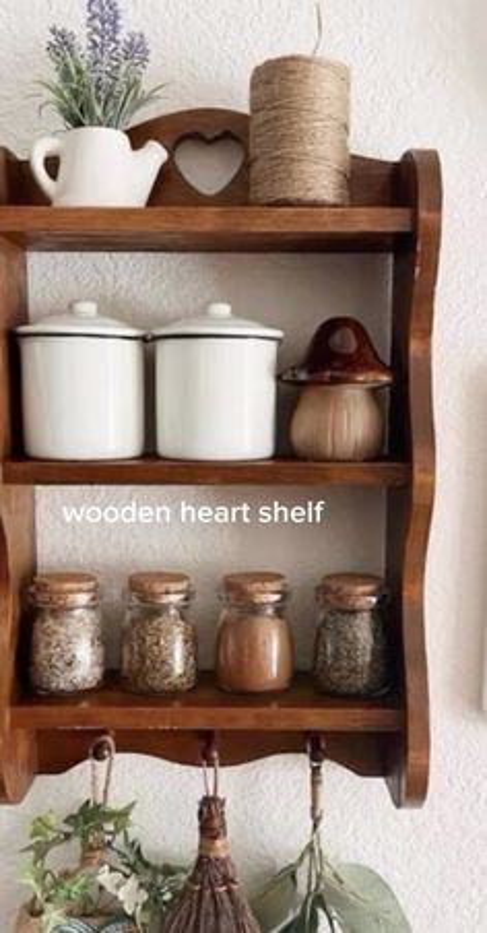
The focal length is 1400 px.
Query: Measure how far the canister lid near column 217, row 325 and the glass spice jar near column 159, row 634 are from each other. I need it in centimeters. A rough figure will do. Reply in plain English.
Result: Straight-line distance, the canister lid near column 217, row 325 to the glass spice jar near column 159, row 634: 24 centimeters.
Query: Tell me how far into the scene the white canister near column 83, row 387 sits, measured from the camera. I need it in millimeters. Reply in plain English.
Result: The white canister near column 83, row 387 appears at a camera distance of 1009 millimeters.
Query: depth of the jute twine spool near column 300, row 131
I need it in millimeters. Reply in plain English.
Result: From where the picture was taken, the jute twine spool near column 300, row 131 is about 989 millimeters away.
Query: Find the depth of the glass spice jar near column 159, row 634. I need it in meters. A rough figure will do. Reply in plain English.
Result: In this image, the depth of the glass spice jar near column 159, row 634 is roughly 1.05 meters.
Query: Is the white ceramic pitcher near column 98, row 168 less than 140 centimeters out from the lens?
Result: yes
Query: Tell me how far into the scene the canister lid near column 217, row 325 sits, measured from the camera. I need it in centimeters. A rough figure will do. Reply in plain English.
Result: From the viewpoint of this photo, the canister lid near column 217, row 325 is 101 centimeters away.
